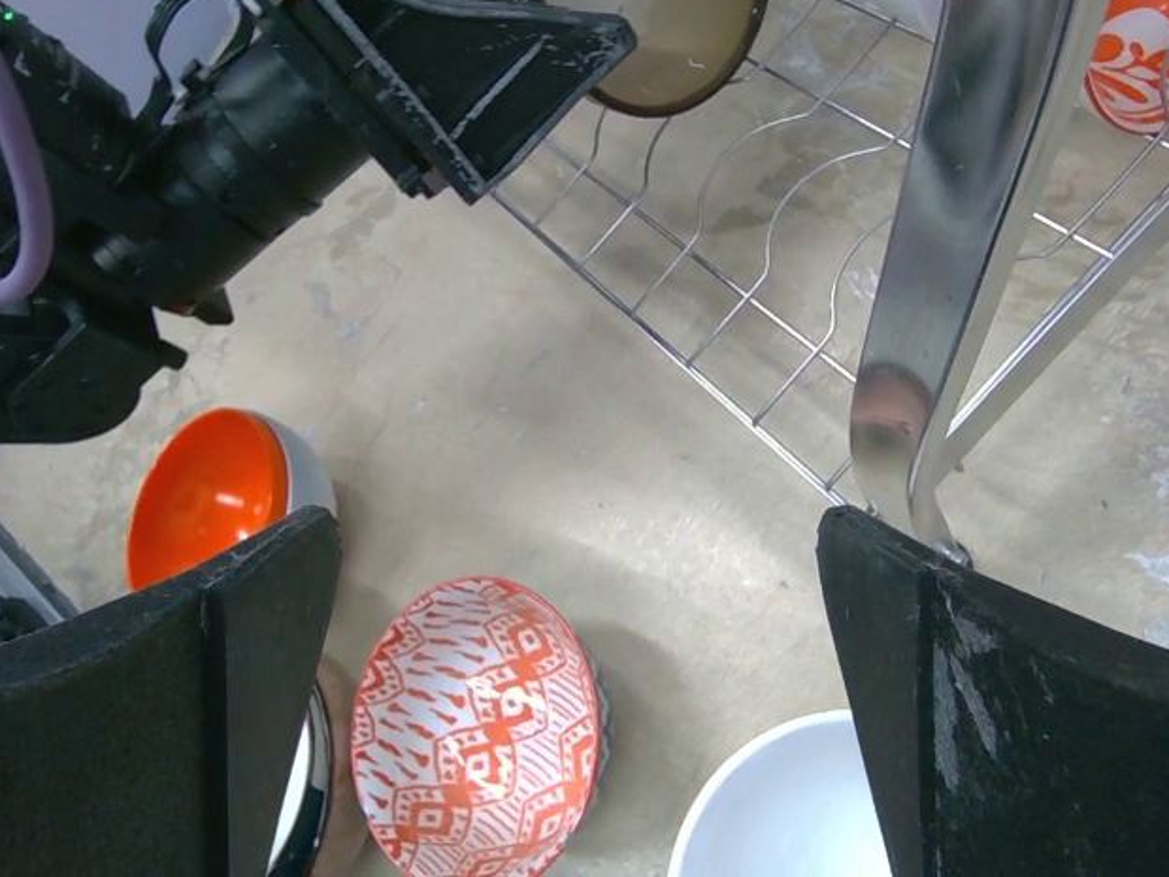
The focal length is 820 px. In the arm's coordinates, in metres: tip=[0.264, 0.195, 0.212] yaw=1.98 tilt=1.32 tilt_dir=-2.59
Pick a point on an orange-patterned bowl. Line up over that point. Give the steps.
Orange-patterned bowl: pixel (479, 744)
Where the gripper would land: (839, 652)
Error right in the image ≈ -0.154 m
Error up in the image ≈ -0.031 m
Image right, in the arm's axes = (cos(yaw), sin(yaw)) = (cos(1.98), sin(1.98)) = (-0.398, 0.917)
Image up, in the arm's axes = (-sin(yaw), cos(yaw)) = (-0.917, -0.398)
Move = error right × image right + error up × image up = -0.154 × (-0.398, 0.917) + (-0.031) × (-0.917, -0.398) = (0.090, -0.129) m
New position = tip + move = (0.264, 0.195) + (0.090, -0.129) = (0.354, 0.066) m
Distance to move = √(0.090² + (-0.129)²) = 0.157 m
Lined up before the move (within 0.02 m)? 0.157 ≥ 0.02, so no
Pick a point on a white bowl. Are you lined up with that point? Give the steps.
White bowl: pixel (779, 819)
Where the gripper would land: (839, 652)
Error right in the image ≈ -0.011 m
Error up in the image ≈ -0.056 m
Image right, in the arm's axes = (cos(yaw), sin(yaw)) = (cos(1.98), sin(1.98)) = (-0.398, 0.917)
Image up, in the arm's axes = (-sin(yaw), cos(yaw)) = (-0.917, -0.398)
Move = error right × image right + error up × image up = -0.011 × (-0.398, 0.917) + (-0.056) × (-0.917, -0.398) = (0.056, 0.012) m
New position = tip + move = (0.264, 0.195) + (0.056, 0.012) = (0.320, 0.207) m
Distance to move = √(0.056² + 0.012²) = 0.057 m
Lined up (within 0.02 m)? 0.057 ≥ 0.02, so no
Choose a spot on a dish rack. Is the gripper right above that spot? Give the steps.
Dish rack: pixel (713, 212)
Where the gripper would land: (839, 652)
Error right in the image ≈ -0.034 m
Error up in the image ≈ 0.210 m
Image right, in the arm's axes = (cos(yaw), sin(yaw)) = (cos(1.98), sin(1.98)) = (-0.398, 0.917)
Image up, in the arm's axes = (-sin(yaw), cos(yaw)) = (-0.917, -0.398)
Move = error right × image right + error up × image up = -0.034 × (-0.398, 0.917) + 0.210 × (-0.917, -0.398) = (-0.179, -0.115) m
New position = tip + move = (0.264, 0.195) + (-0.179, -0.115) = (0.085, 0.080) m
Distance to move = √((-0.179)² + (-0.115)²) = 0.213 m
Lined up (within 0.02 m)? 0.213 ≥ 0.02, so no
